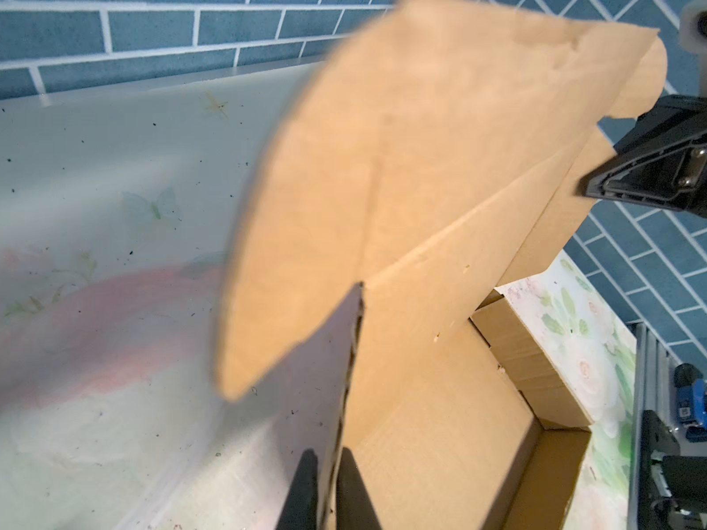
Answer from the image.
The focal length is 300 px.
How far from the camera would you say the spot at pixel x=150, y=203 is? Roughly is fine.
25 centimeters
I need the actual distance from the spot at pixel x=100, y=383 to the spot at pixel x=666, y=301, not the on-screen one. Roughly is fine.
90 centimeters
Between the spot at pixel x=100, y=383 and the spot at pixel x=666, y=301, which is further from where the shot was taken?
The spot at pixel x=666, y=301
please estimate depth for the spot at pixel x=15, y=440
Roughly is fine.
15 centimeters
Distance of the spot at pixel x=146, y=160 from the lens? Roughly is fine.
26 centimeters
